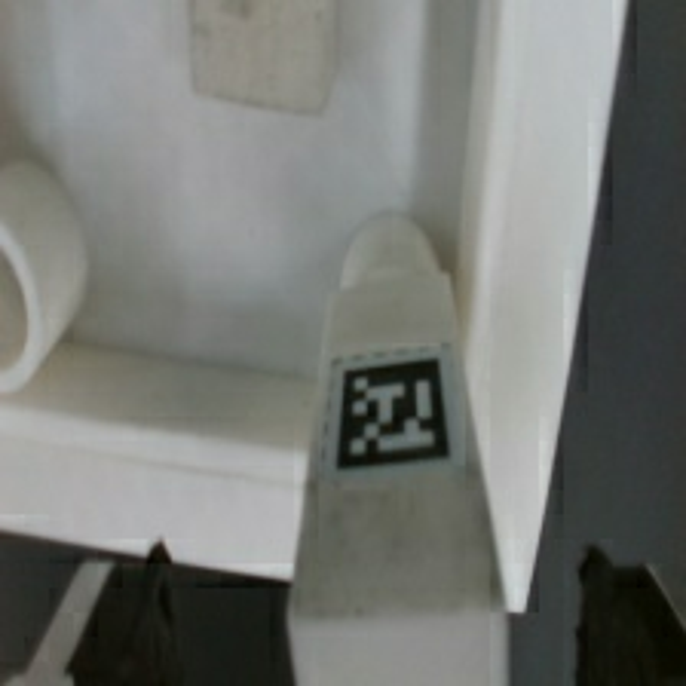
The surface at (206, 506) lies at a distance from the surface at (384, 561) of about 3.6 inches.
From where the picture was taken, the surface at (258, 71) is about 4.5 inches away.
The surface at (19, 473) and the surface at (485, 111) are 5.9 inches apart.
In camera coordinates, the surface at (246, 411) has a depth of 6.1 inches.
